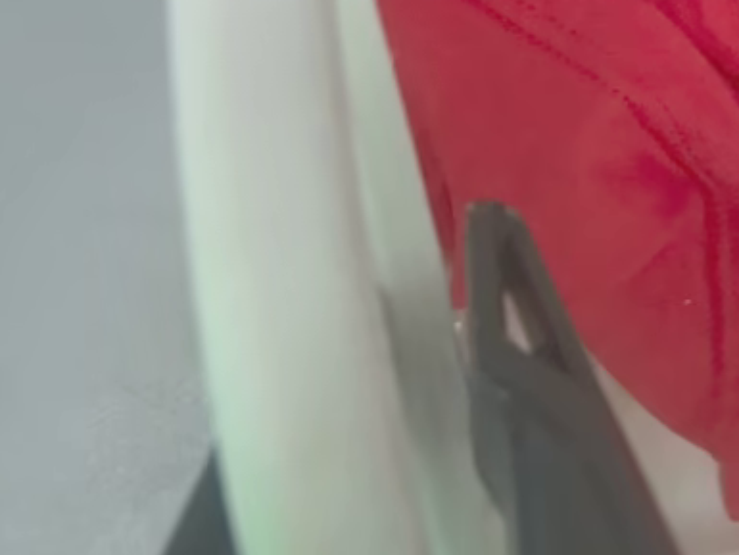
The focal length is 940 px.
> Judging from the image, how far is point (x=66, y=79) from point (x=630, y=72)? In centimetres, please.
15.8 cm.
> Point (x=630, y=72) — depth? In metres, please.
0.167 m.
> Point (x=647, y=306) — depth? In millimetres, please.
177 mm.
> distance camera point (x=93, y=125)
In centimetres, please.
25.7 cm.
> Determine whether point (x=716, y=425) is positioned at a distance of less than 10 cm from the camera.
Nope.
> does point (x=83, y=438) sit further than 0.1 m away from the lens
Yep.
